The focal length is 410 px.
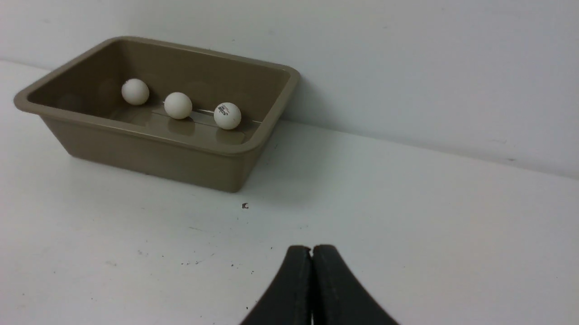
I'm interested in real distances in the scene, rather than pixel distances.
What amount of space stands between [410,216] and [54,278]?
0.396m

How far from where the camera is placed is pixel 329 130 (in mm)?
654

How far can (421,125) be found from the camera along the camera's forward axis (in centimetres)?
61.6

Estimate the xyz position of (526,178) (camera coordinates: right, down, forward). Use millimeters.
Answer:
(326, 12, 588)

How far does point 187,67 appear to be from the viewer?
63.2 centimetres

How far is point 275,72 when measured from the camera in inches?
23.61

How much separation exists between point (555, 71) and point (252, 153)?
1.295ft

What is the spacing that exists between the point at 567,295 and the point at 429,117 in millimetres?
287

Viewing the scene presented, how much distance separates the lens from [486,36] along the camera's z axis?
20.29 inches

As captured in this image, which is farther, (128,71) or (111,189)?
(128,71)

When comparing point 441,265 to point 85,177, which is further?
point 85,177

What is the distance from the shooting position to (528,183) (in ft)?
1.893

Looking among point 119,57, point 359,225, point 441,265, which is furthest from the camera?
point 119,57

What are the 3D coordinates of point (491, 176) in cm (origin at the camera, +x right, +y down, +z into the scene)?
(27.5, 0.9, 58.5)

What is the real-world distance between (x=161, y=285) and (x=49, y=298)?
0.332 feet

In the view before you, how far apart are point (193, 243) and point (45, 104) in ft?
0.895

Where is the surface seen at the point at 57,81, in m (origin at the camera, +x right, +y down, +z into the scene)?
(-0.315, -0.116, 0.539)

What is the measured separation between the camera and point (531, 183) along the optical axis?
22.74 inches

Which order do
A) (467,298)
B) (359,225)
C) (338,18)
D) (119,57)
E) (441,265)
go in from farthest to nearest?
(119,57) > (338,18) > (359,225) > (441,265) > (467,298)

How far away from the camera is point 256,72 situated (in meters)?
0.608

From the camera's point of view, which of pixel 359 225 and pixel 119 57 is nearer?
pixel 359 225

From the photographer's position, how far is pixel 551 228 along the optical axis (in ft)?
1.672

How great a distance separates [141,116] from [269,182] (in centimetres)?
24.8
